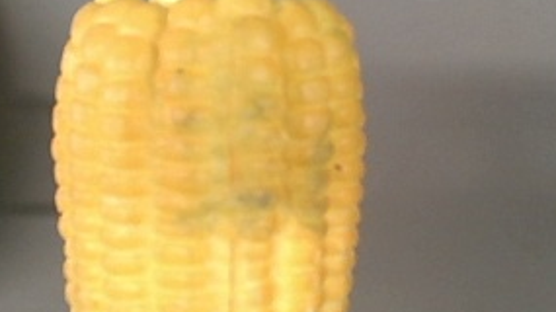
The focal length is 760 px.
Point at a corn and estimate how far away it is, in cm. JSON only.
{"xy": [211, 116], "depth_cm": 10.9}
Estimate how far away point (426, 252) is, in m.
0.450
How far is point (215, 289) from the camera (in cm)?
11.2
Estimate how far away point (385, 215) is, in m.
0.449
